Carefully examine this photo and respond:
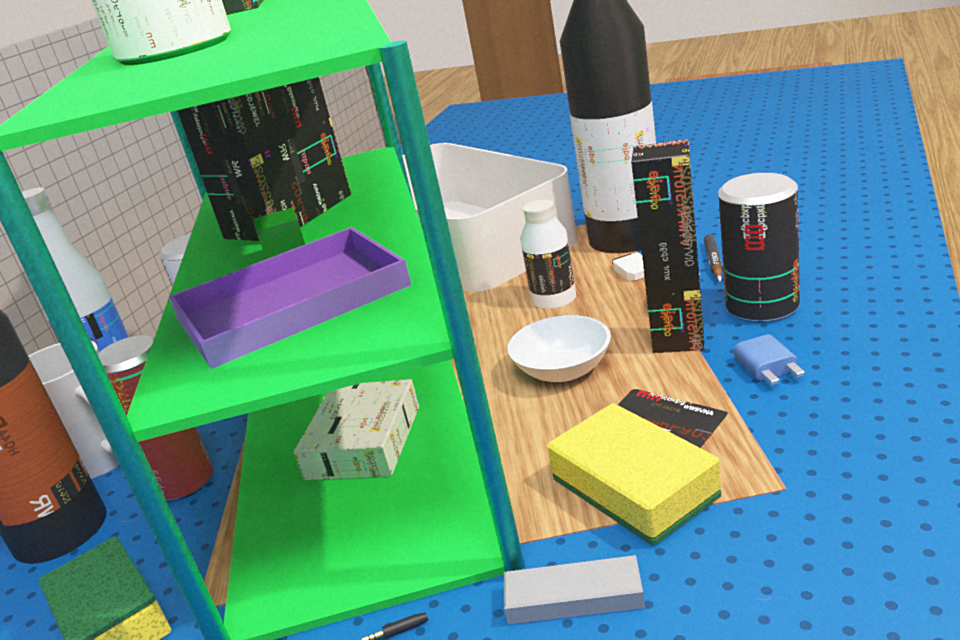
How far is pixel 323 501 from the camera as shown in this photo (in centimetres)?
66.0

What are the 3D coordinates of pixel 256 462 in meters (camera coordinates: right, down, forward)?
(-0.189, 0.120, 0.724)

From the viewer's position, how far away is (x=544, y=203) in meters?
0.853

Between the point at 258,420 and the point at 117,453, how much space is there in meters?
0.315

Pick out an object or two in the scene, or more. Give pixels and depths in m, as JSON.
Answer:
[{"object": "box", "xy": [358, 431], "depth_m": 0.681}]

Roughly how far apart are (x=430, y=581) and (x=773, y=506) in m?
0.234

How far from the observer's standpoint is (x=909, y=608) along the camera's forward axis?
48.4 centimetres

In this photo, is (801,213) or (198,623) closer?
(198,623)

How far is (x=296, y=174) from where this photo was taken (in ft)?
2.308

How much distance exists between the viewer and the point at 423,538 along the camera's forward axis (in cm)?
60.1

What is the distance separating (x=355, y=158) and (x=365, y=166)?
0.037 m

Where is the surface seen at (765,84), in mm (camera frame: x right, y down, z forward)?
(477, -393, 1430)

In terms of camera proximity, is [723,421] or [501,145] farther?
[501,145]

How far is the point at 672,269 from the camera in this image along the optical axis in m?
0.722

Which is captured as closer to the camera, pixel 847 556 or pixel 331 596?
pixel 847 556

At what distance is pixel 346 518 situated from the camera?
0.636 meters

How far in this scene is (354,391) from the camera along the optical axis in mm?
736

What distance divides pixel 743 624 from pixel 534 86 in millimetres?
2118
